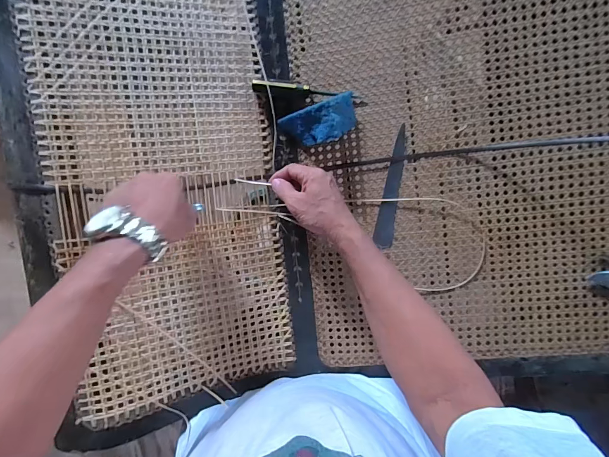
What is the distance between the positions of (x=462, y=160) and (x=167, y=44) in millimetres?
457

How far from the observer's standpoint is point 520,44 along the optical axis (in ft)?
1.527

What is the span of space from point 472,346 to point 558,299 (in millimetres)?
139

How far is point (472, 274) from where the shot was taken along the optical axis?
1.644 ft

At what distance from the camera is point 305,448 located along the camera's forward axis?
0.896ft

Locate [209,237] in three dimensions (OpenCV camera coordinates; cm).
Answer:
(-14.2, 1.3, 49.8)

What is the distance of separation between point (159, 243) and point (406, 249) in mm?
350

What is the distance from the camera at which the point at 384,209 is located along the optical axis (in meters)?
0.511

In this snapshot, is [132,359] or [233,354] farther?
[233,354]

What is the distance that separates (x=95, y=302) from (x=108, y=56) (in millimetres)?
338

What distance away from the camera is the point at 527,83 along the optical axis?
1.538ft

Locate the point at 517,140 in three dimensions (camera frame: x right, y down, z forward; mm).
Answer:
(306, -126, 476)

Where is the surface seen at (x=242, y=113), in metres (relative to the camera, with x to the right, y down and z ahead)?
(-0.095, -0.176, 0.507)

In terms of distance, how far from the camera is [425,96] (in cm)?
48.8

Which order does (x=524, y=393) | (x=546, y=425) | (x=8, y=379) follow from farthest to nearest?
(x=524, y=393) → (x=546, y=425) → (x=8, y=379)

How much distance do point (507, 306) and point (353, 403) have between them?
0.287 metres

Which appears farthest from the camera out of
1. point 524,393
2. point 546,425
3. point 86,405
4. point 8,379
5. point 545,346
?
point 524,393

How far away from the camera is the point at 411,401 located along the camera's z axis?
357 mm

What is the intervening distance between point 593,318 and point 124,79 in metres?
0.740

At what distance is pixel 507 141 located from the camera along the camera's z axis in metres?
0.478

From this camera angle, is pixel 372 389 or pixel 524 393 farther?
pixel 524 393

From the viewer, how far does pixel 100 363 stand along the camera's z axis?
0.450m
